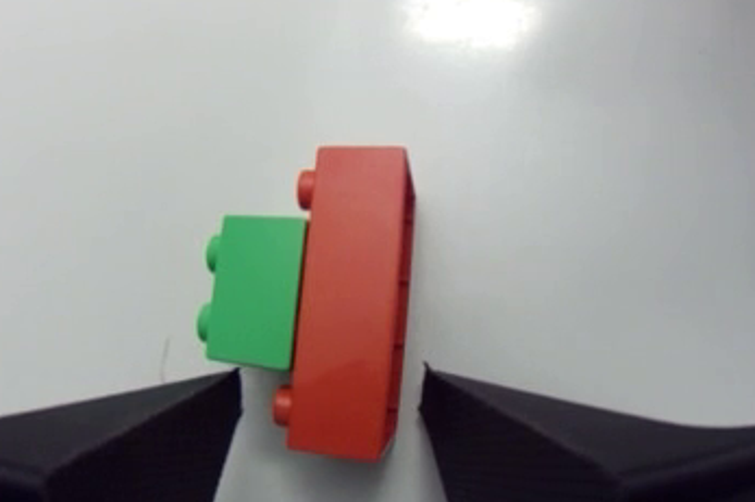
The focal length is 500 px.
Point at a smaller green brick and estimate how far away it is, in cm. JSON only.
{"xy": [246, 322], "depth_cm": 10.0}
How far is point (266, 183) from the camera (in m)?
0.14
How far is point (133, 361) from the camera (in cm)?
14.0
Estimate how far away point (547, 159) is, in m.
0.12
